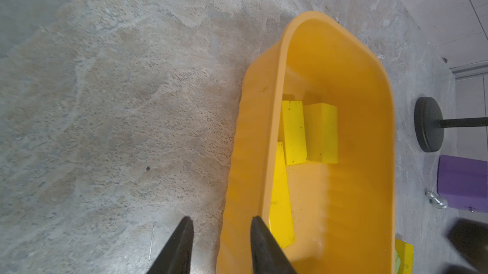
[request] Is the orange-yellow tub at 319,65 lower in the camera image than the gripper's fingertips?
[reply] no
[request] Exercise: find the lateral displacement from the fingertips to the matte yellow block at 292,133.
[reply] right: 0.071 meters
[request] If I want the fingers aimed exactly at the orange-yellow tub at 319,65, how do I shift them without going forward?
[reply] right: 0.110 meters / up: 0.046 meters
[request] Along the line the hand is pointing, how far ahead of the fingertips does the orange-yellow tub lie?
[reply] about 0.147 meters
